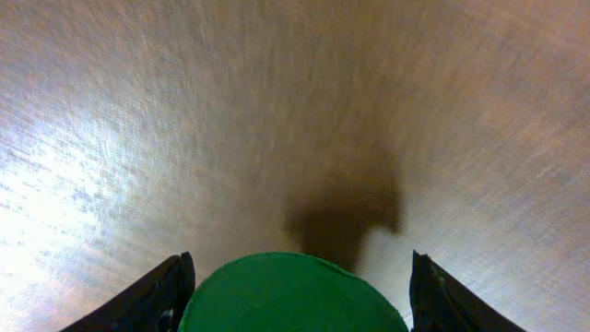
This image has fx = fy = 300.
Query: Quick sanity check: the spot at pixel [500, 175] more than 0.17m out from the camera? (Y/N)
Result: N
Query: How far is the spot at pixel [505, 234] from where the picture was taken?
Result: roughly 0.100m
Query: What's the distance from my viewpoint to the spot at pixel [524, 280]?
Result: roughly 0.103m
